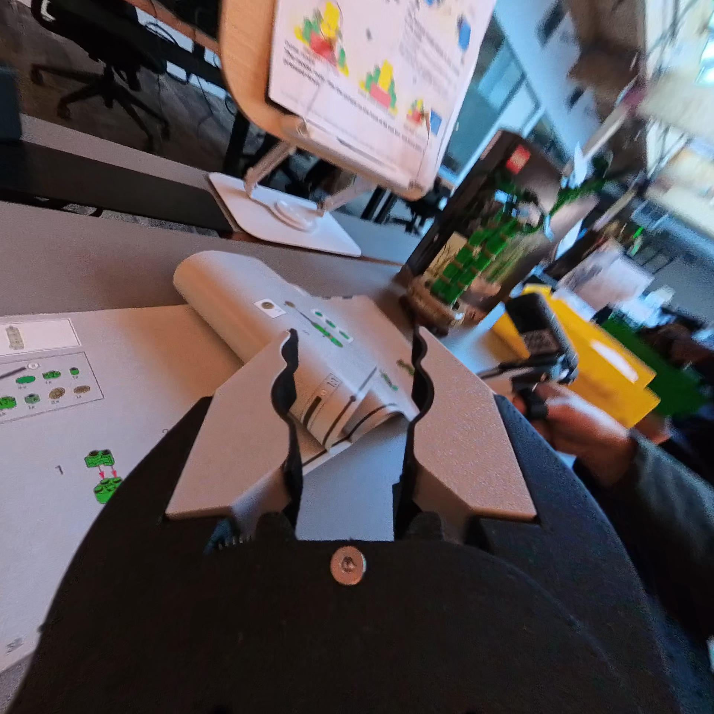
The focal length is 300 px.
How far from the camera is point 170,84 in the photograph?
9.595ft

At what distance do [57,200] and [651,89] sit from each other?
7.097 m

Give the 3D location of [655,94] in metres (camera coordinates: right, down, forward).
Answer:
(4.265, -3.759, 4.286)

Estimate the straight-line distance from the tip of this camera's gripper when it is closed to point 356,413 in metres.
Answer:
0.092

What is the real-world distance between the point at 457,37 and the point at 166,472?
56.5cm

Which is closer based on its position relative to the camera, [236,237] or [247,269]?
[247,269]

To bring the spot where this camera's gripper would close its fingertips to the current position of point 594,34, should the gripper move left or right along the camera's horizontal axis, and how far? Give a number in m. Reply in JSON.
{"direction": "right", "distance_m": 3.688}

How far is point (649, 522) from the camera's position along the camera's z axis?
297mm

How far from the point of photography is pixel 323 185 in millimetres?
3132

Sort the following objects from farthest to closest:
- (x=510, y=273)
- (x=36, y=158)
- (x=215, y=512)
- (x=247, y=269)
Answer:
(x=510, y=273)
(x=36, y=158)
(x=247, y=269)
(x=215, y=512)

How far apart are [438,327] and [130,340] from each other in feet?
1.238

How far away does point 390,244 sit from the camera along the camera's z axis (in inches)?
26.24

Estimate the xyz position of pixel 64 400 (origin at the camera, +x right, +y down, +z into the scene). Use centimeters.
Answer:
(-16.5, 2.5, 16.9)

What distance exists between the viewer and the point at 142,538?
0.190ft

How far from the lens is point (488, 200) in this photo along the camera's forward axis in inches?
17.69

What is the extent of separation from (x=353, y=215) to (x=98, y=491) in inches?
124.09

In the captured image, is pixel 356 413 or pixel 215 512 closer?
pixel 215 512

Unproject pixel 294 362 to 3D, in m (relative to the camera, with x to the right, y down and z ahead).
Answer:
(-0.026, 0.002, 0.123)

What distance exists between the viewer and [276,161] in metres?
0.383

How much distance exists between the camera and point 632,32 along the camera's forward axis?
4088 mm

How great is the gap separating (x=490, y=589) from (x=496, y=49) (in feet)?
21.392

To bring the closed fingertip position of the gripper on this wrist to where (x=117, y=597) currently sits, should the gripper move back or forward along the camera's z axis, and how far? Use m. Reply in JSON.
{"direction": "back", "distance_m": 0.103}

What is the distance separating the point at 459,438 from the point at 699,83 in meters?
6.989

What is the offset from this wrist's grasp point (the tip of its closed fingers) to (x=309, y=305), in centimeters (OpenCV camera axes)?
(-4.9, -4.0, 16.3)

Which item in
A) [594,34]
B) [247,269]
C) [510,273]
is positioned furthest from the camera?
[594,34]

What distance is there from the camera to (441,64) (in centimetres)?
39.1
